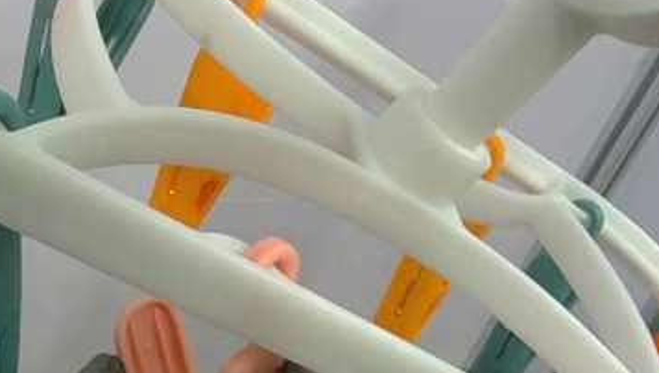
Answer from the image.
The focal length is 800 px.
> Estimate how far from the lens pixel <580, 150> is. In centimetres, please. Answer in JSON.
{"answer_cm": 81.2}
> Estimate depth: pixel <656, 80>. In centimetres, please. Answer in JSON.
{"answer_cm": 77.7}
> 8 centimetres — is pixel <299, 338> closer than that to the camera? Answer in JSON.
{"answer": false}
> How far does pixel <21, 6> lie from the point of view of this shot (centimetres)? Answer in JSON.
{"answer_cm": 44.1}
